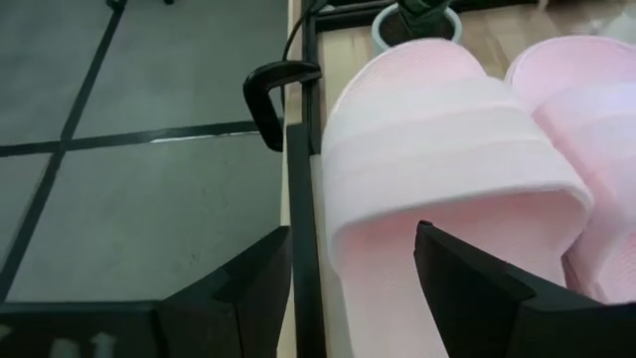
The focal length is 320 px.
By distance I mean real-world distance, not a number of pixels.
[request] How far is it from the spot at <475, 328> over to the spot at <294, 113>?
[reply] 13.8 inches
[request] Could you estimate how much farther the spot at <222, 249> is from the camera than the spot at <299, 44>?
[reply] 30.2 inches
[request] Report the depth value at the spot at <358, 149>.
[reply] 5.4 inches
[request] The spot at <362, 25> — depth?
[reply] 18.2 inches
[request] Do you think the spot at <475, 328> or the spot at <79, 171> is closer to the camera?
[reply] the spot at <475, 328>
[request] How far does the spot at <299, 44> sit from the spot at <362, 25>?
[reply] 3.9 inches
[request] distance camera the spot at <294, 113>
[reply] 15.6 inches
